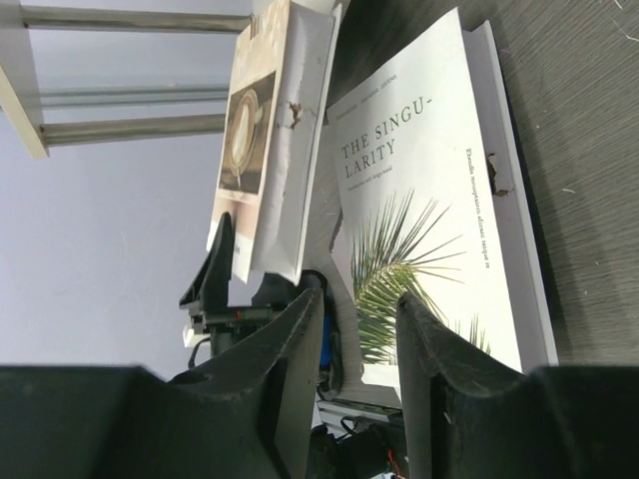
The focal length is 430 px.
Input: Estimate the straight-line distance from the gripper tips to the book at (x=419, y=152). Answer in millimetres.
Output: approx. 207 millimetres
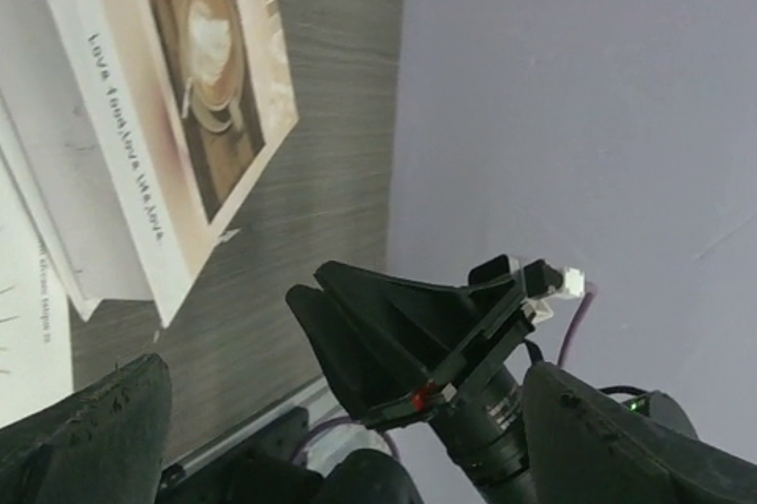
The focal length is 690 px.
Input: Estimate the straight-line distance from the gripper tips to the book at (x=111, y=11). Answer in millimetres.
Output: approx. 181 millimetres
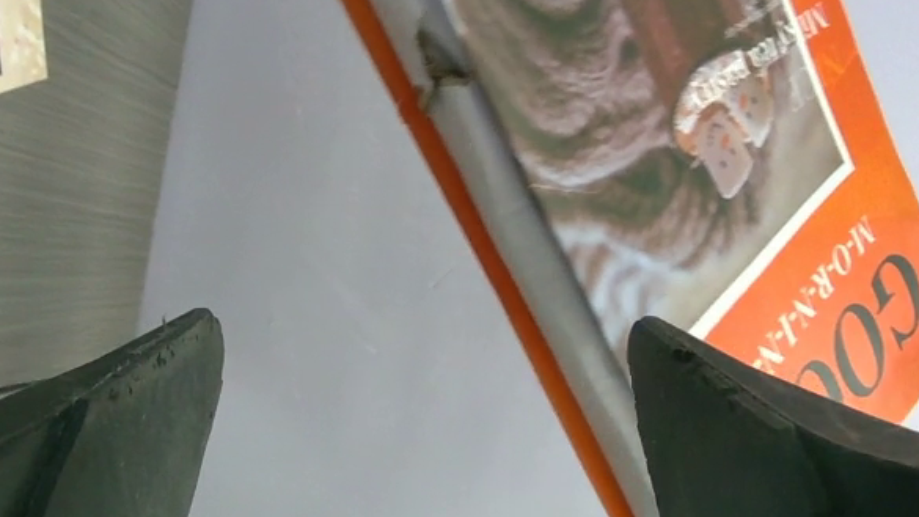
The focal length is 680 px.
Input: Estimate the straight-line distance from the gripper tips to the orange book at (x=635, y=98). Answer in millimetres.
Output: approx. 95 millimetres
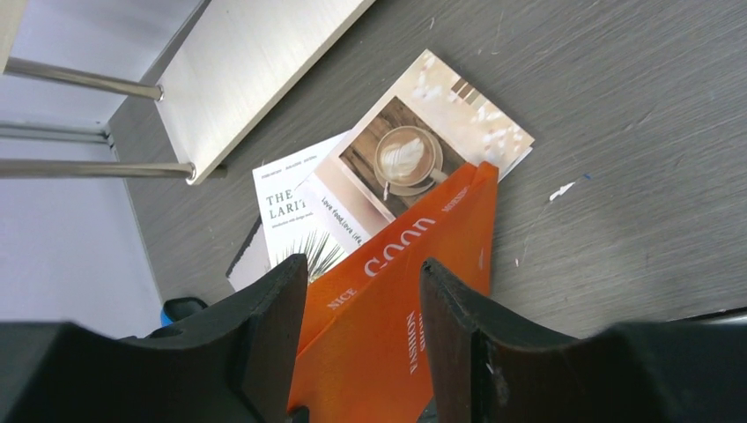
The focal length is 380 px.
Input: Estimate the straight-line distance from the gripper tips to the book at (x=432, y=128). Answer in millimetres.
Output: approx. 283 millimetres
